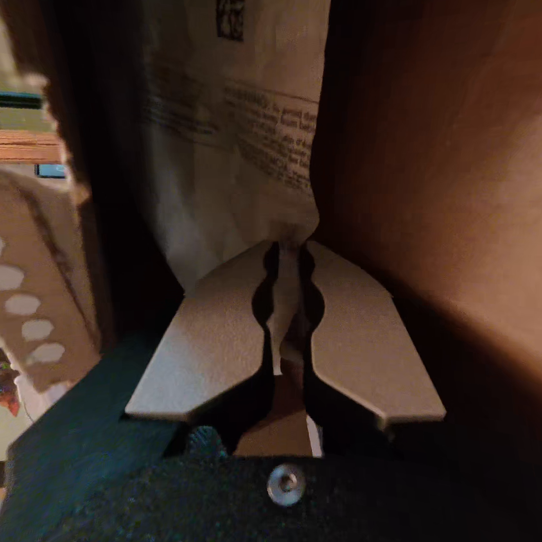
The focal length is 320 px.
quick q: pixel [334, 166] under 9 inches from the cam? Answer: yes
depth from camera for pixel [184, 442] Answer: 2.5 inches
depth of pixel [156, 339] Answer: 3.2 inches
Pixel [142, 253] or pixel [481, 294]: which one is nearer the camera? Answer: pixel [481, 294]
Where along the depth axis is pixel [285, 193], counting from the camera? Answer: 4.6 inches
Work out how far pixel [342, 201] is from the camera's viewpoint. Answer: 5.0 inches
